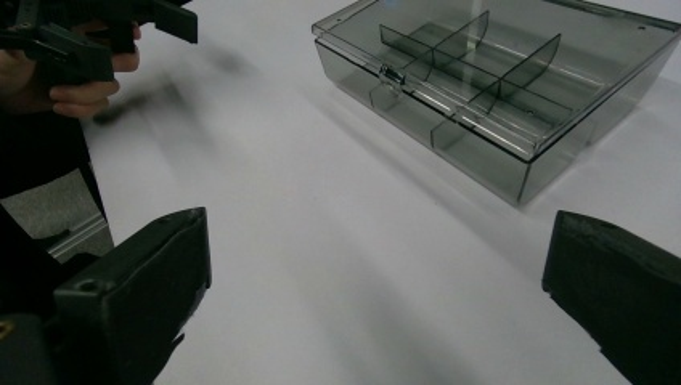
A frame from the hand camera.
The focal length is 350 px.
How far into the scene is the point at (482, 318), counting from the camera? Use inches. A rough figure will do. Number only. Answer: 7
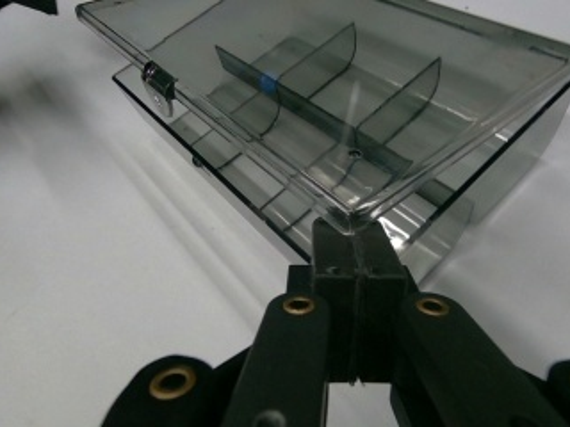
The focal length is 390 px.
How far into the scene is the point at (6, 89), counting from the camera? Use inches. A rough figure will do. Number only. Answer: 13
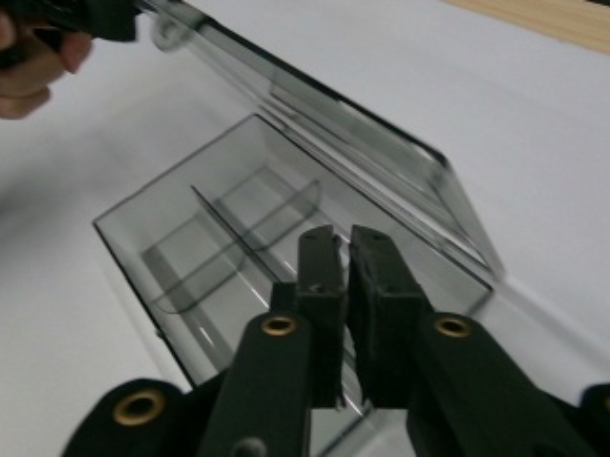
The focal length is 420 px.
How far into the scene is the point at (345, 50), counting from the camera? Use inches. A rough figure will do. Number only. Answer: 15
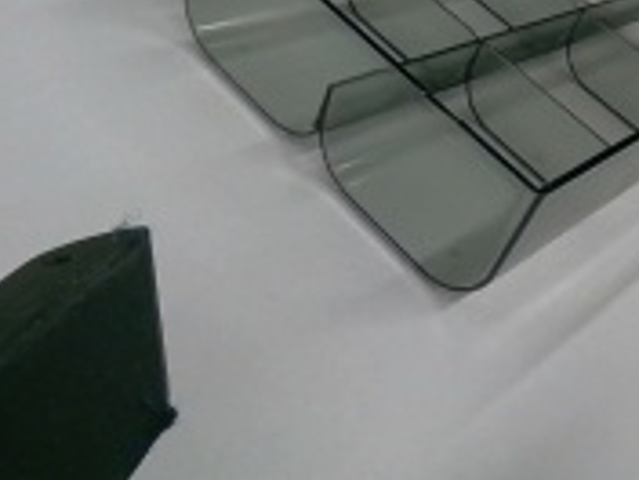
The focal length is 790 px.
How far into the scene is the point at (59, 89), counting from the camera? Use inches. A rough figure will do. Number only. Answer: 8
